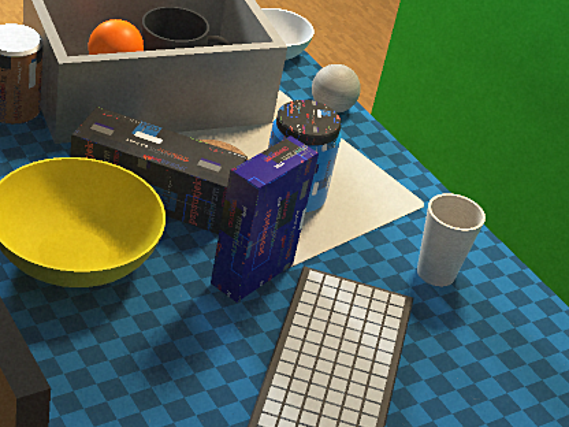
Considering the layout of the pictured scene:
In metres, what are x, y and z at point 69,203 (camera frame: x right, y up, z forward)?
(-0.252, 0.012, 1.349)

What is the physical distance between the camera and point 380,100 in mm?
2056

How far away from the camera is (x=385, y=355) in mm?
1247

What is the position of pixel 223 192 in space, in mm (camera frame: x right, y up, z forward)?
(-70, 24, 1338)

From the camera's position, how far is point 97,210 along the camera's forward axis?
1.352 metres

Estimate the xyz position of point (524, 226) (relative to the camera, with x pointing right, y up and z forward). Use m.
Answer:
(0.367, -0.020, 1.815)

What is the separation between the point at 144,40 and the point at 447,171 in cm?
63.9

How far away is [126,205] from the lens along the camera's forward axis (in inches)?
52.96

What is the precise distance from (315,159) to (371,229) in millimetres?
205

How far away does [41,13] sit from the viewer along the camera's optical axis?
1469 mm

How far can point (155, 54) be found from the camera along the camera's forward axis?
1.437 meters

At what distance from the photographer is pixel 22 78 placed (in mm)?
1435

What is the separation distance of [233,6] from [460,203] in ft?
1.537

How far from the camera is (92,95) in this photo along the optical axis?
1434mm

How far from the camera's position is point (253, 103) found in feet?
5.057
